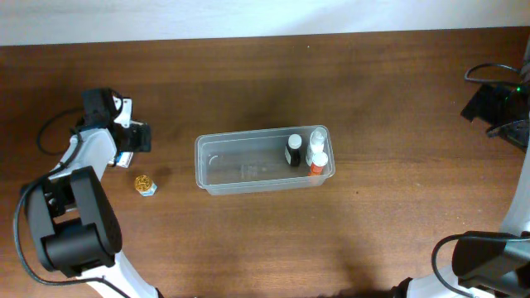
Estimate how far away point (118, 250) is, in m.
0.520
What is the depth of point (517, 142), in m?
0.614
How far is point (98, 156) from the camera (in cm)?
61.1
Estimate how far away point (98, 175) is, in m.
0.592
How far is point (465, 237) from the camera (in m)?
0.506
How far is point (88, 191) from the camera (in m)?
0.494
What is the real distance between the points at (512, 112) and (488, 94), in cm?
9.9
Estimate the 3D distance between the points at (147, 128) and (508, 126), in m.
0.736
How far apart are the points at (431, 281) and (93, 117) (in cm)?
68.1
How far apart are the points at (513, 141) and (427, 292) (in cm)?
28.5
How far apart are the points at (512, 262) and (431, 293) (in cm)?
21.1
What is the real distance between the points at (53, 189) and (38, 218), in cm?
4.4
